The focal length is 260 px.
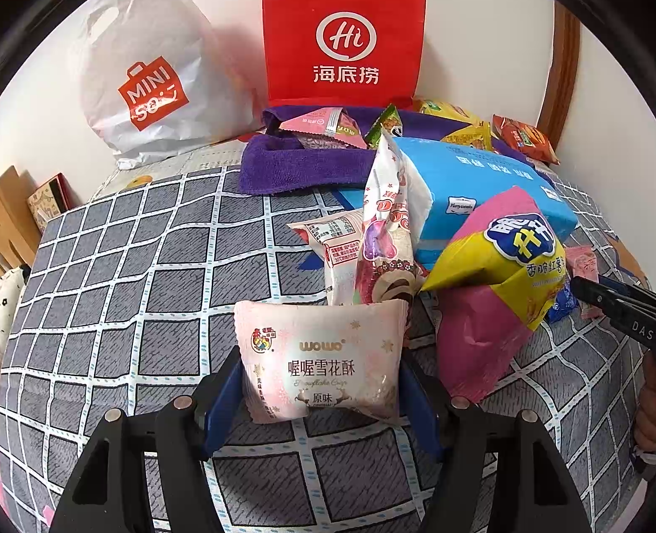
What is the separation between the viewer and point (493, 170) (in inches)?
5.77

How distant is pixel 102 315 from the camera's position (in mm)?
124

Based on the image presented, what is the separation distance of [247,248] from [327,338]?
10.1 cm

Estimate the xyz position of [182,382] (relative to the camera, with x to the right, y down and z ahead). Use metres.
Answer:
(-0.072, 0.056, 0.103)

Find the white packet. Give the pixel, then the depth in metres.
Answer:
(324, 361), 0.087 metres

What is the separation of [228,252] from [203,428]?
0.12 meters

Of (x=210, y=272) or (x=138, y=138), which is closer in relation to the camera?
(x=210, y=272)

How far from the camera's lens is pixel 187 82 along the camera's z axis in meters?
0.23

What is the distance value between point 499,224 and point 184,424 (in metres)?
0.15

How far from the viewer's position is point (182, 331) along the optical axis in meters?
0.12

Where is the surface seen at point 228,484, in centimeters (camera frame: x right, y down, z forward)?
(-4.0, 8.7, 7.0)

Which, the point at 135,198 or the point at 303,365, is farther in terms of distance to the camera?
the point at 135,198

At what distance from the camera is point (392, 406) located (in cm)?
8.9

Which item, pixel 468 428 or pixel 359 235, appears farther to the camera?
pixel 359 235

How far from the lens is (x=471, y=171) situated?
14.0 centimetres

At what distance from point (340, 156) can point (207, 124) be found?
23.4 cm

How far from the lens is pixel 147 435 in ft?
0.17

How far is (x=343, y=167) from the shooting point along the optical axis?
19.7 centimetres
